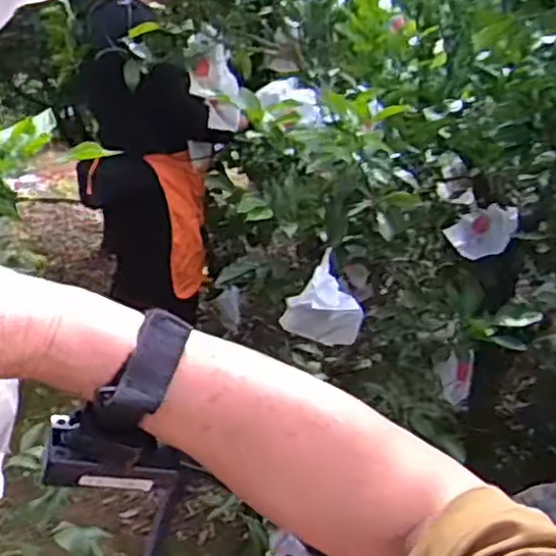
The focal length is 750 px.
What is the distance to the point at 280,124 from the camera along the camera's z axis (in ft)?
4.763

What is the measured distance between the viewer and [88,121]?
90.34 inches

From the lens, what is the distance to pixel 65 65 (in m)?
1.935

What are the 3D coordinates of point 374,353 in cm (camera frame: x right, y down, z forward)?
(20.2, 15.9, 157.7)

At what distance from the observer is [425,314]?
148.4 cm

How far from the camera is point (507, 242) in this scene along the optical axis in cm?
159.8

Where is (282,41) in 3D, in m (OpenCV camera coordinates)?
(0.006, -0.466, 1.503)

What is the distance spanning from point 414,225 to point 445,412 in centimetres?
58.7

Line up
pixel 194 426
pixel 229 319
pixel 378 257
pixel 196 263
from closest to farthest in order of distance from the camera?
pixel 194 426 → pixel 378 257 → pixel 196 263 → pixel 229 319

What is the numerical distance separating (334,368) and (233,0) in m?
0.794

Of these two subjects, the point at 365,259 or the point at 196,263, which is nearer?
the point at 365,259

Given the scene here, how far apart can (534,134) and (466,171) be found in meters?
0.415

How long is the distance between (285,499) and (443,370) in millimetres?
1183

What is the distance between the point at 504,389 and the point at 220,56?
1.363 meters

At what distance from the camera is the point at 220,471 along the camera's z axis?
378 millimetres

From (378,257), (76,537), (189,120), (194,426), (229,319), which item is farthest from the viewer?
(229,319)

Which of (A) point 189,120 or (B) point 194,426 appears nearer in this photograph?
(B) point 194,426

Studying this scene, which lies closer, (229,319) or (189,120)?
(189,120)

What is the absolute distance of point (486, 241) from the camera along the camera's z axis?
5.571ft

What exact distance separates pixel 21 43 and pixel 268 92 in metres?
0.795

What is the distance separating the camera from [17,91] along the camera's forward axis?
2.128m

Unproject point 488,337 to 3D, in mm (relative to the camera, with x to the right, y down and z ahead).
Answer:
(376, 108, 1367)

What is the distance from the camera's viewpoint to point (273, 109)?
4.605 ft
